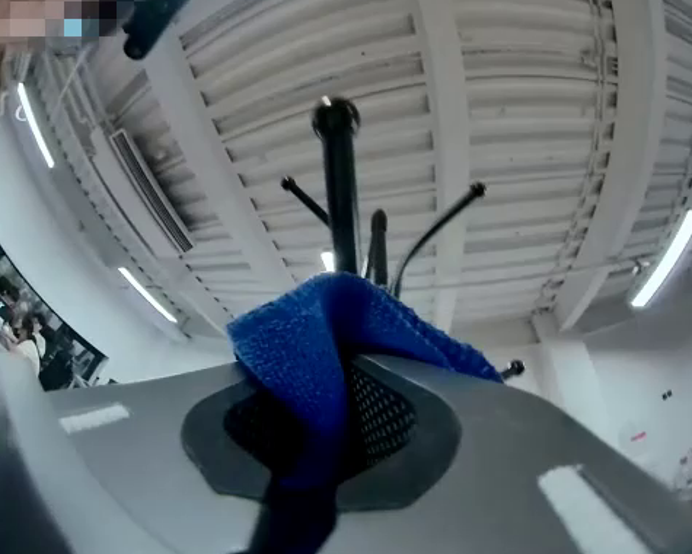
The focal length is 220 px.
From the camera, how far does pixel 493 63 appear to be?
2.778 feet

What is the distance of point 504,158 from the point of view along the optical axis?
4.213 ft

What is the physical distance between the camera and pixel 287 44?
905mm

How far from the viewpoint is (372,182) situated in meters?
1.592

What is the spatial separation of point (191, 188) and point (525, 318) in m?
4.337

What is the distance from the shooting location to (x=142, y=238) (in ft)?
6.687

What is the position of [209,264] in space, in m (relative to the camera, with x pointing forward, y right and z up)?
(2.678, -1.852, 0.120)

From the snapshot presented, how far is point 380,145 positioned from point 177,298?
4348 millimetres

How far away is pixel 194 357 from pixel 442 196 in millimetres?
4381

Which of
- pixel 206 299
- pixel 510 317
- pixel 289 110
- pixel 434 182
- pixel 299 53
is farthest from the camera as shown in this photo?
pixel 206 299

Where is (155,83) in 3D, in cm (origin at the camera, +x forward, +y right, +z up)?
(82.4, -131.2, 127.4)

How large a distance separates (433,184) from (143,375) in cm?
545.2

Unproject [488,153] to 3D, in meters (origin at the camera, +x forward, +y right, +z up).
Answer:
(1.285, 1.048, 0.838)

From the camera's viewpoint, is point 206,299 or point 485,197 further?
point 206,299

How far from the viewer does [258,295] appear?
3004mm

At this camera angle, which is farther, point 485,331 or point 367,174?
point 485,331

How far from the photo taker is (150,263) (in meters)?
2.954

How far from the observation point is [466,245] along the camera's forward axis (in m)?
1.907

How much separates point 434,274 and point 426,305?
0.542 m

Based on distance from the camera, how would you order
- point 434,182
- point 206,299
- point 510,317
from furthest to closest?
point 206,299, point 510,317, point 434,182

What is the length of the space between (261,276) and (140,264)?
300.8 cm

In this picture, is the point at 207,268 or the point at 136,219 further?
the point at 207,268

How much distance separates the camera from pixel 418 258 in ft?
6.908
